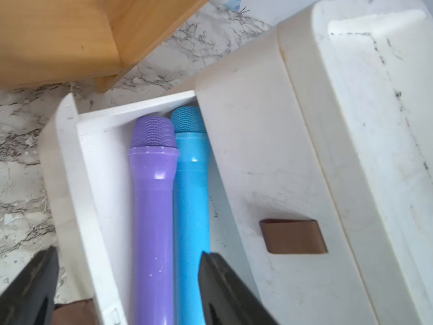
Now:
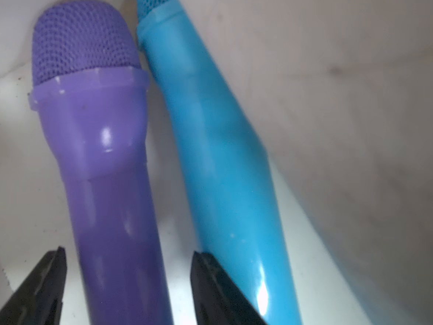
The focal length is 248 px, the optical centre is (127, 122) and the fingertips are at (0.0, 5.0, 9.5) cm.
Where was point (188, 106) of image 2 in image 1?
[189, 172]
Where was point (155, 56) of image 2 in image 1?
[181, 149]
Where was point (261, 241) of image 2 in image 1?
[205, 227]
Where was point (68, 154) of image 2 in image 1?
[148, 177]
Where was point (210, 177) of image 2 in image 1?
[191, 199]
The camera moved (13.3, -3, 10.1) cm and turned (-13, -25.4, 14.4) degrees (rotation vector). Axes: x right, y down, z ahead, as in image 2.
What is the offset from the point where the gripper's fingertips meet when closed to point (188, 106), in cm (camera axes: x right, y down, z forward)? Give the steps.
Match in image 1: (189, 172)
Lens distortion: small
Without the rotation = (189, 172) rotated by (13, 25.4, -14.4) degrees = (335, 83)
Parallax in x = 335 - 188 = 147 px
Pixels from centre = 335 - 127 = 208 px
Depth = (focal length * move right - pixels from centre * move ahead) / parallax = (248 * 13.3 - 208 * 10.1) / 147 = (3298.4 - 2100.8) / 147 = 1197.6 / 147 = 8.1 cm
Right of the camera = (x - centre x) * depth / focal length = (188 - 127) * 8.1 / 248 = 2.0 cm
Down from the camera = (y - centre y) * depth / focal length = (106 - 122) * 8.1 / 248 = -0.5 cm
From the fingertips = (right, down, depth) - fingertips = (2.0, -0.5, 8.1) - (0.0, 5.0, 9.5) = (2.0, -5.5, -1.4) cm
Between the fingers? no
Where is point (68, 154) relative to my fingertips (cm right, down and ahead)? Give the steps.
Match in image 1: (148, 177)
Lens distortion: small
Without the rotation = (148, 177) rotated by (13, 25.4, -14.4) degrees = (277, 100)
Parallax in x = 277 - 68 = 209 px
Pixels from centre = 277 - 127 = 150 px
Depth = (focal length * move right - pixels from centre * move ahead) / parallax = (248 * 13.3 - 150 * 10.1) / 209 = (3298.4 - 1515) / 209 = 1783.4 / 209 = 8.5 cm
Right of the camera = (x - centre x) * depth / focal length = (68 - 127) * 8.5 / 248 = -2.0 cm
Down from the camera = (y - centre y) * depth / focal length = (154 - 122) * 8.5 / 248 = 1.1 cm
From the fingertips = (right, down, depth) - fingertips = (-2.0, 1.1, 8.5) - (0.0, 5.0, 9.5) = (-2.0, -3.9, -1.0) cm
Between the fingers? no
